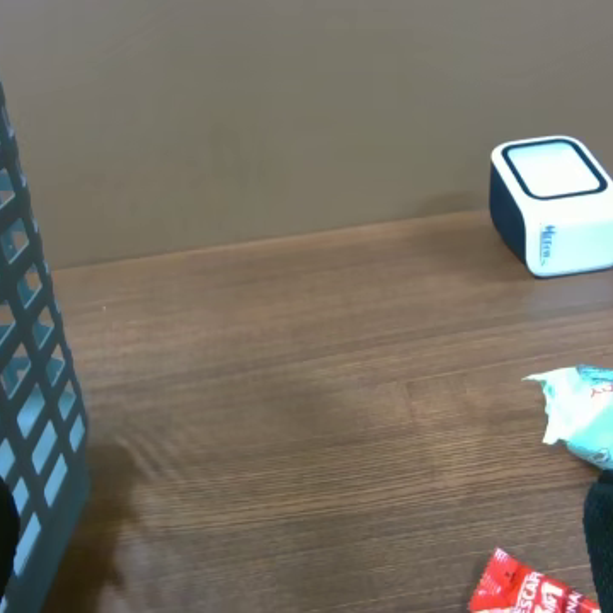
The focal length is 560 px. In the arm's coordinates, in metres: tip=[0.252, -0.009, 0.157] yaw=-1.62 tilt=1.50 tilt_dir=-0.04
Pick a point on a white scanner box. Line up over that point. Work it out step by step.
White scanner box: at (561, 206)
Going straight down, the gripper lands: below the image
Gap right in the image ~ 0.201 m
Gap up in the image ~ 0.369 m
Image right, in the arm's axes = (cos(yaw), sin(yaw)) = (cos(-1.62), sin(-1.62)) = (-0.049, -0.999)
Image up, in the arm's axes = (-sin(yaw), cos(yaw)) = (0.999, -0.049)
Move = gap right * image right + gap up * image up = 0.201 * (-0.049, -0.999) + 0.369 * (0.999, -0.049) = (0.359, -0.219) m
New position = tip + move = (0.252, -0.009) + (0.359, -0.219) = (0.611, -0.228) m
Length of the move = sqrt(0.359**2 + (-0.219)**2) = 0.421 m
Lined up to begin with (within 0.02 m)? 0.421 >= 0.02, so no
